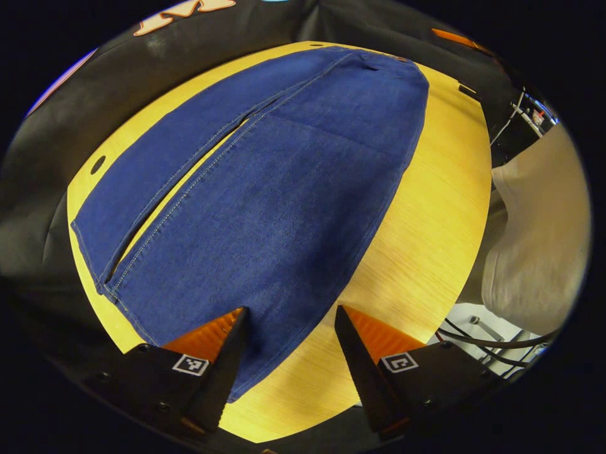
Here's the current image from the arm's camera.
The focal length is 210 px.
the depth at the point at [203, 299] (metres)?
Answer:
approximately 0.151m
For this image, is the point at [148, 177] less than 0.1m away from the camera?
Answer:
no
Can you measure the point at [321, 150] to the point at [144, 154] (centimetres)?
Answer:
approximately 26.1cm
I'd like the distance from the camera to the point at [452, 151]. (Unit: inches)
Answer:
approximately 8.0in
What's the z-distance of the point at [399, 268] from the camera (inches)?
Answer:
approximately 6.3in
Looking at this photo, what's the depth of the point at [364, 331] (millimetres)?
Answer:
approximately 99mm
